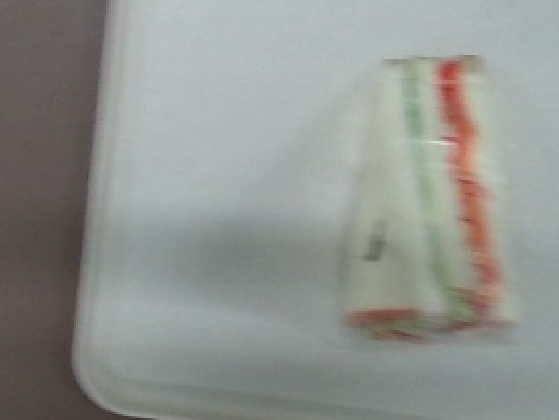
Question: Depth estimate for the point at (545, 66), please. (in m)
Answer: Roughly 0.426 m.

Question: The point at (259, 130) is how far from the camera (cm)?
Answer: Roughly 41.8 cm.

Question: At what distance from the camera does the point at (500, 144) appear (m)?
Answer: Roughly 0.432 m.

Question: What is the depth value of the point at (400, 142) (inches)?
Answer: Roughly 16.6 in.

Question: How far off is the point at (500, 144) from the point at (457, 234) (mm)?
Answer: Roughly 55 mm.

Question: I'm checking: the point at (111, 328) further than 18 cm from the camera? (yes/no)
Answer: Yes.

